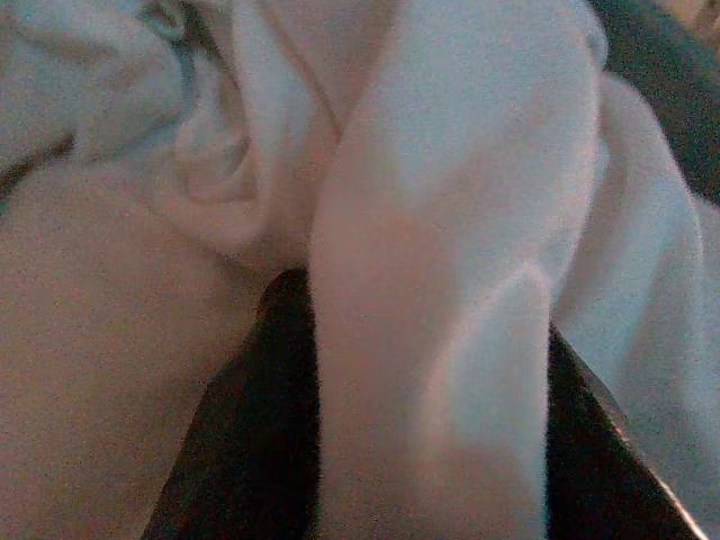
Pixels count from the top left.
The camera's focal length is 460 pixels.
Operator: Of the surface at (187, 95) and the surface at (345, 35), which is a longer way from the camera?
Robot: the surface at (187, 95)
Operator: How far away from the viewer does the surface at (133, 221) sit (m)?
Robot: about 0.090 metres
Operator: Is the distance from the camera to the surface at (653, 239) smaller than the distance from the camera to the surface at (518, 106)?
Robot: no
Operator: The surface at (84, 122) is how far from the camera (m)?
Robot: about 0.089 metres
